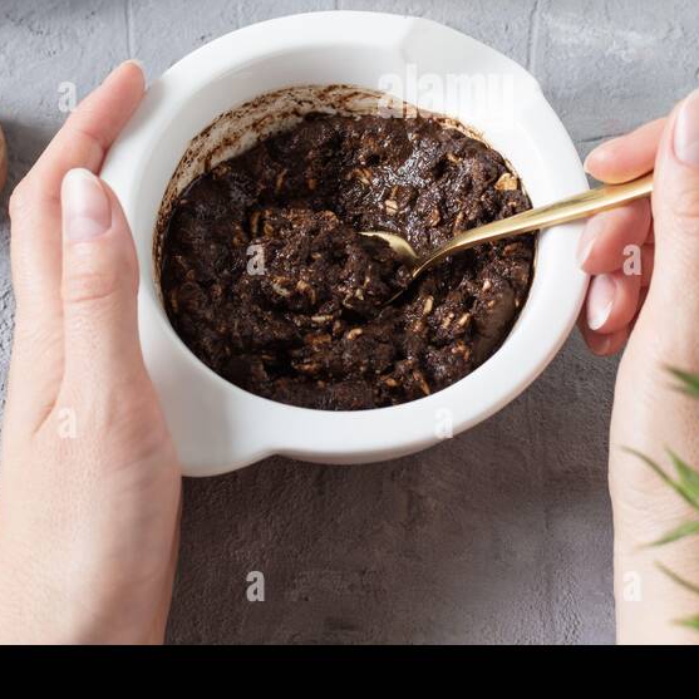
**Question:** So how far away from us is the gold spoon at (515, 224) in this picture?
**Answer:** 0.61 meters

